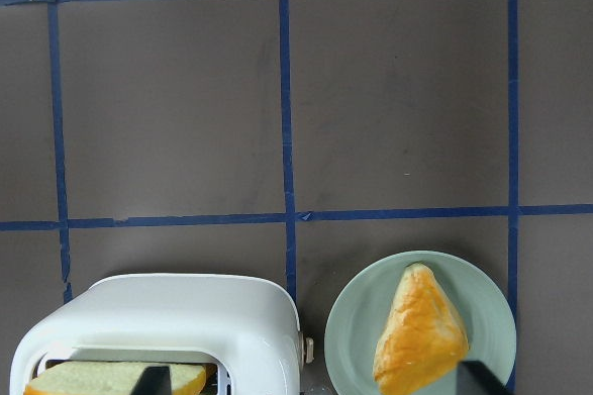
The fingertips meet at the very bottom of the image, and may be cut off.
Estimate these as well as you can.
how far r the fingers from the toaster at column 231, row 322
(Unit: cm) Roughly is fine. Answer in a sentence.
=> Distance is 21 centimeters.
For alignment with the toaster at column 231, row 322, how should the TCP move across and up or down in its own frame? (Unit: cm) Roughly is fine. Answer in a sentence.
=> It's 5 centimeters left and 5 centimeters down in the gripper's frame.
